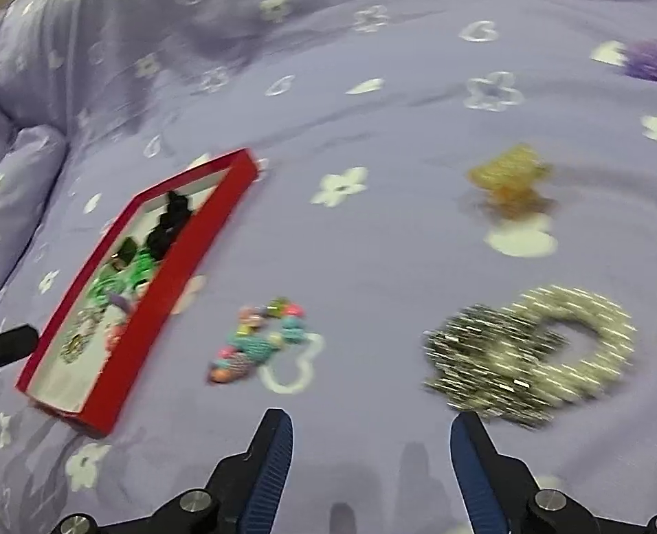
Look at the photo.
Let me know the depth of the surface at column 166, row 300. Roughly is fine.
It's about 31 cm away.
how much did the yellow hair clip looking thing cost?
Can't tell its price from a photo.
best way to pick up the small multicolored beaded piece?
Pinch gently, lift slowly
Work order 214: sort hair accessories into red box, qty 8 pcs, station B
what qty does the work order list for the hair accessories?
8 pcs
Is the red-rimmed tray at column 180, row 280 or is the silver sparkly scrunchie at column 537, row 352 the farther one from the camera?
That would be the red-rimmed tray.
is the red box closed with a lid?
No, it's open
